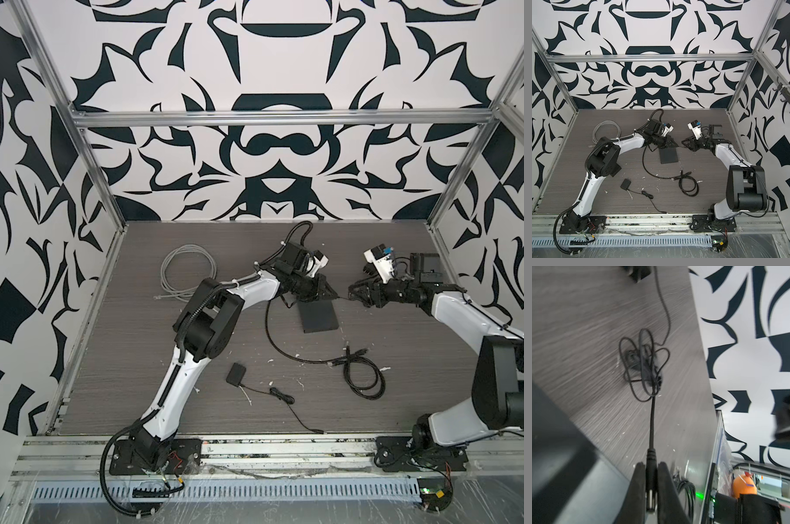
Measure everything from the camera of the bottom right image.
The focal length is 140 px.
> depth of the plug at 650,485
Options: 0.160 m | 0.037 m | 0.077 m | 0.335 m
0.077 m
> Is it point 785,341 or point 598,375 that's closer to the camera?
Options: point 598,375 | point 785,341
point 598,375
> From the camera, how far is point 563,427?
Options: 0.042 m | 0.151 m | 0.286 m | 0.079 m
0.079 m
> Distance of point 574,312 from the lens?
Options: 0.440 m | 0.109 m | 0.219 m
0.109 m
> How much distance separates the camera from point 659,313?
Options: 0.143 m | 0.224 m
0.224 m
